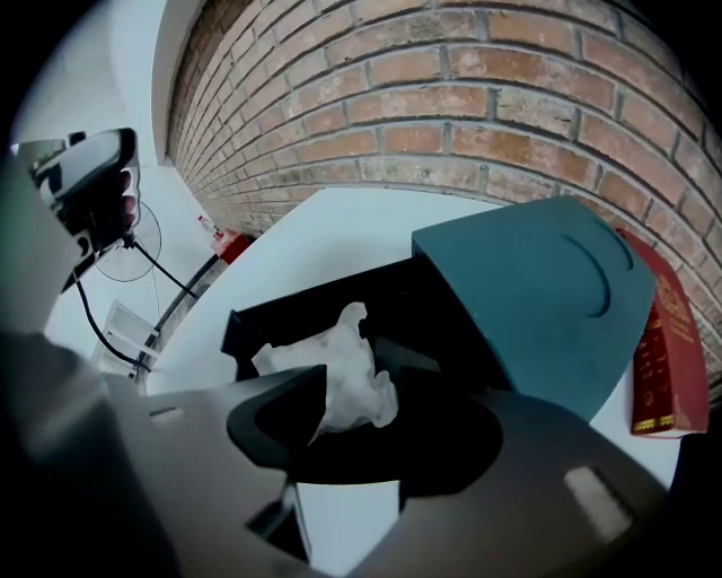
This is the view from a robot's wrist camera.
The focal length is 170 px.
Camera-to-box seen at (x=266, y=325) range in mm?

144 mm

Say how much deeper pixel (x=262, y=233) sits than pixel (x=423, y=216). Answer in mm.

678 mm

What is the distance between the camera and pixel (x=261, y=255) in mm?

284 mm

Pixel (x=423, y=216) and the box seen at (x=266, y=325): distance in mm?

259 mm

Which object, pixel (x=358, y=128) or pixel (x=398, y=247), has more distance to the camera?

pixel (x=358, y=128)

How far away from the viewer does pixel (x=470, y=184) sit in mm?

237 mm

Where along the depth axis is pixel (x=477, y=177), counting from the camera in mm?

223 mm

